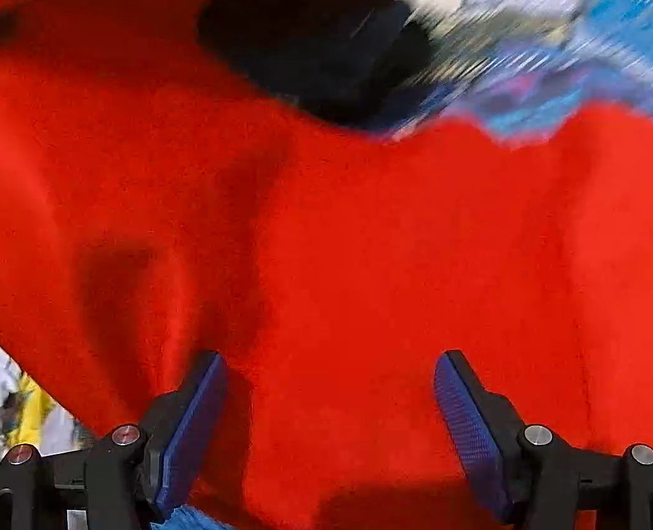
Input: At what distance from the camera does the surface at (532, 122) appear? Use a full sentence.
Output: The distance between the lens and the surface at (532, 122) is 0.243 metres.
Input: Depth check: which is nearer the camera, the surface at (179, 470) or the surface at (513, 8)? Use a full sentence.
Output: Comparing how far the surface at (179, 470) and the surface at (513, 8) are from the camera, the nearer is the surface at (179, 470).
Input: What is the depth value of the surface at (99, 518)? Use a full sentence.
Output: Looking through the camera, the surface at (99, 518) is about 0.048 metres away.
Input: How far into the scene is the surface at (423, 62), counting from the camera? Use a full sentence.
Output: The z-distance from the camera to the surface at (423, 62) is 0.361 metres.
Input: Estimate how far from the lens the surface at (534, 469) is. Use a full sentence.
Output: Measured from the camera, the surface at (534, 469) is 0.063 metres away.
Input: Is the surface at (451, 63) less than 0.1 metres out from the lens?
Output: No.
